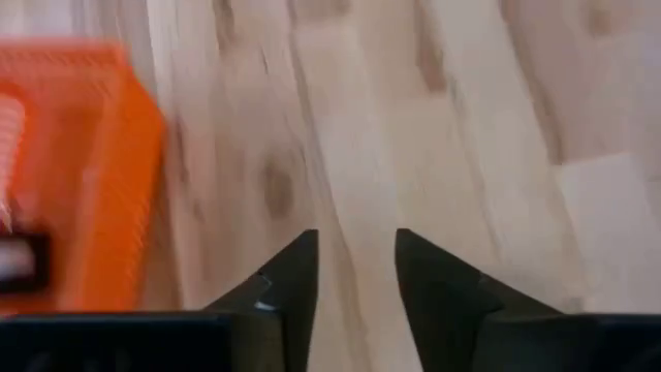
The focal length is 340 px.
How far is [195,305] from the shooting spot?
195mm

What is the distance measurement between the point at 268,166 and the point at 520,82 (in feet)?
0.539

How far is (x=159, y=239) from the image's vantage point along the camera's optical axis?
0.203 meters

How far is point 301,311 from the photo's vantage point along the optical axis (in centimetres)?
7.2

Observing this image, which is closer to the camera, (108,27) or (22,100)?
(22,100)

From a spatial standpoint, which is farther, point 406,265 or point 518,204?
point 518,204

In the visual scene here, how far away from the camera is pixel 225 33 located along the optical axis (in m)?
0.223

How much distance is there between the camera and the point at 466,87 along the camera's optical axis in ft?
0.677

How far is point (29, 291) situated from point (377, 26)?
25.8 cm

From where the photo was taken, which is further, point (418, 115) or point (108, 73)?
point (418, 115)

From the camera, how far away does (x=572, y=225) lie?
0.192 m

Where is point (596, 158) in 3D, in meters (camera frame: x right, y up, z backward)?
(0.157, 0.018, -0.196)

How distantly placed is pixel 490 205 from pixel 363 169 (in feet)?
0.255

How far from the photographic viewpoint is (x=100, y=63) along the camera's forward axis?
0.533 ft

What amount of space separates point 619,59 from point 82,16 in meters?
0.357

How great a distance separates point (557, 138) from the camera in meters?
0.199

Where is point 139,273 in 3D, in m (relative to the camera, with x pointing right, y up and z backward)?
(-0.113, -0.049, -0.194)
